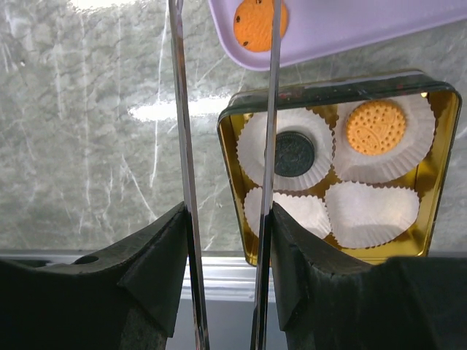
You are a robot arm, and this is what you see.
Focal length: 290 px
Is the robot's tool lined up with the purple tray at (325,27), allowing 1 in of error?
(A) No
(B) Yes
(A)
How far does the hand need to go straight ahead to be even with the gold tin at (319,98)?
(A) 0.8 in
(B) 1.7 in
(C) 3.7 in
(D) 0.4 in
(C)
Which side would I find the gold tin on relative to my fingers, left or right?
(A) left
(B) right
(B)
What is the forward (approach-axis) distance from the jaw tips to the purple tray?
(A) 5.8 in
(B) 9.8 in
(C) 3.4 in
(A)
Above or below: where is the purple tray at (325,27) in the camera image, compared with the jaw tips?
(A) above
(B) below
(A)
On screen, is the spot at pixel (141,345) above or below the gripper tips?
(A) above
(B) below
(B)
